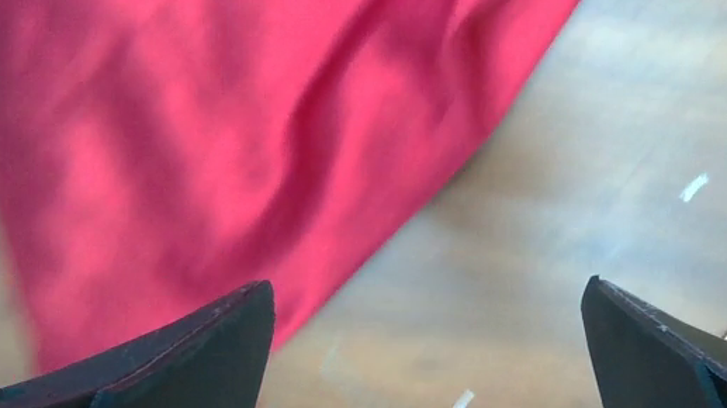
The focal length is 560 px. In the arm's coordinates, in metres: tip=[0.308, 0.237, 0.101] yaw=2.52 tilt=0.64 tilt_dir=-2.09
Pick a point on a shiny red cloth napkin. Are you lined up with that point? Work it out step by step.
Shiny red cloth napkin: pixel (234, 75)
Going straight down, the gripper lands at: (445, 218)
Offset right in the image: about -0.086 m
Offset up in the image: about 0.060 m
Image right, in the arm's axes = (cos(yaw), sin(yaw)) = (cos(2.52), sin(2.52)) = (-0.813, 0.582)
Image up, in the arm's axes = (-sin(yaw), cos(yaw)) = (-0.582, -0.813)
Move = offset right * image right + offset up * image up = -0.086 * (-0.813, 0.582) + 0.060 * (-0.582, -0.813) = (0.035, -0.099) m
New position = tip + move = (0.308, 0.237) + (0.035, -0.099) = (0.343, 0.138) m
Length of the move = sqrt(0.035^2 + (-0.099)^2) = 0.105 m
Lined up (within 0.02 m)? 0.105 >= 0.02, so no
